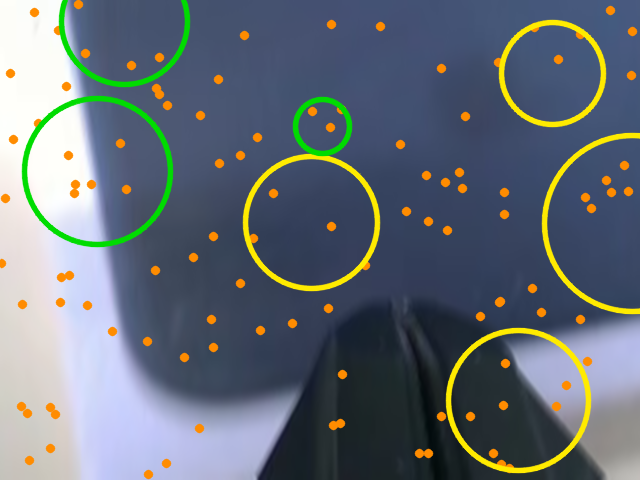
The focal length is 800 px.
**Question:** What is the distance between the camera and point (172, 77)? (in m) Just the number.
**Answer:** 0.111

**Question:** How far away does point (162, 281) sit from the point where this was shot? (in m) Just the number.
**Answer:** 0.103

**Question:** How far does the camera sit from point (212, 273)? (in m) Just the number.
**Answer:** 0.103

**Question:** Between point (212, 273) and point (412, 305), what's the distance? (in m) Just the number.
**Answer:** 0.029

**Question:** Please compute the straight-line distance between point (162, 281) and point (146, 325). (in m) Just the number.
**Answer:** 0.006

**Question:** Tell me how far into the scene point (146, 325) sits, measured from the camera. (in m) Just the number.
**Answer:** 0.101

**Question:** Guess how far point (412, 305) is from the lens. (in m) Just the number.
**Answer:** 0.088

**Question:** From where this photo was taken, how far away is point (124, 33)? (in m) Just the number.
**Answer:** 0.113

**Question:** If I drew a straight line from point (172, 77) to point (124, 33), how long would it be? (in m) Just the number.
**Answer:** 0.010

